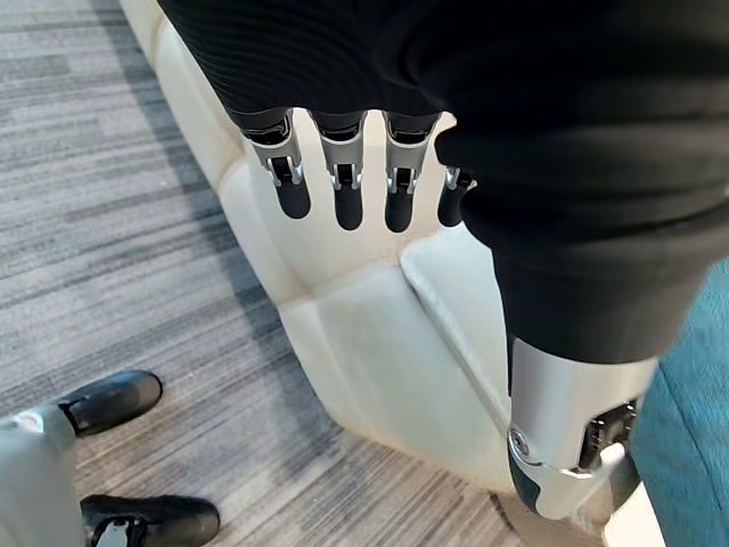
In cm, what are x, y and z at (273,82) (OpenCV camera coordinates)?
(-2.0, -4.2, 7.1)

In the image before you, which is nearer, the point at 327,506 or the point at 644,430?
the point at 644,430

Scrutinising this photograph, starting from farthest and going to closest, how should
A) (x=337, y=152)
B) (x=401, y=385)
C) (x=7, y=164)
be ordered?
1. (x=7, y=164)
2. (x=401, y=385)
3. (x=337, y=152)

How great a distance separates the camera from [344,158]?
15.3 cm

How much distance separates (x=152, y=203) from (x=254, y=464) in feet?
1.542

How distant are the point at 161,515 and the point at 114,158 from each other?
22.00 inches

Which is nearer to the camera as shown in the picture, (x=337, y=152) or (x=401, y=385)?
(x=337, y=152)

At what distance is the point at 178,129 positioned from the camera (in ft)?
2.133

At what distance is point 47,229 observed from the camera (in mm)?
534

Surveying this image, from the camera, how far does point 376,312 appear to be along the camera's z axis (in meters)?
0.340

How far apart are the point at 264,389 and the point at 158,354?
0.174m

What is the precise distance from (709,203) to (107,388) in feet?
2.089

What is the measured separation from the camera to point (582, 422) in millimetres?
63

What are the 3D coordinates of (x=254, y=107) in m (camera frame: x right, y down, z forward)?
(-0.026, -0.042, 0.080)

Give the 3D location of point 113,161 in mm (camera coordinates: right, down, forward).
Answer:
(-430, -219, 593)

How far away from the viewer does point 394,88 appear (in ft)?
0.225

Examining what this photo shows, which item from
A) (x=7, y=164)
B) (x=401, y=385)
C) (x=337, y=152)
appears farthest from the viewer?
(x=7, y=164)

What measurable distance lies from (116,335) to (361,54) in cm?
62.7

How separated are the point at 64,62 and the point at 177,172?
247 mm

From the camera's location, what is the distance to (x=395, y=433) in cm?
40.8

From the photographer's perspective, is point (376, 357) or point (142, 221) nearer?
point (376, 357)

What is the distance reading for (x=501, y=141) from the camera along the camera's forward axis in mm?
47

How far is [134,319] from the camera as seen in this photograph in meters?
0.557
